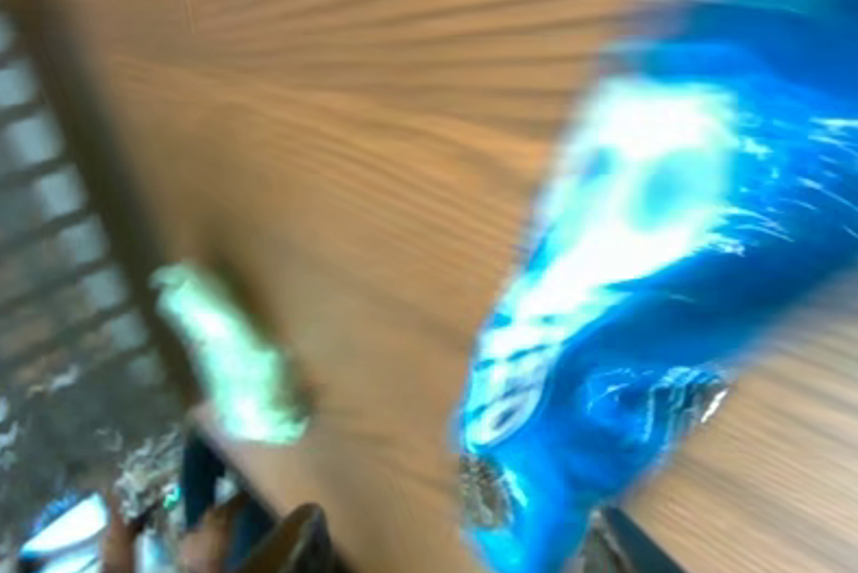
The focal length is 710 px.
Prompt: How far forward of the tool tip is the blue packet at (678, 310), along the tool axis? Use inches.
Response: 1.7 in

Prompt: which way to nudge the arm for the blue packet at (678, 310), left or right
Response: right

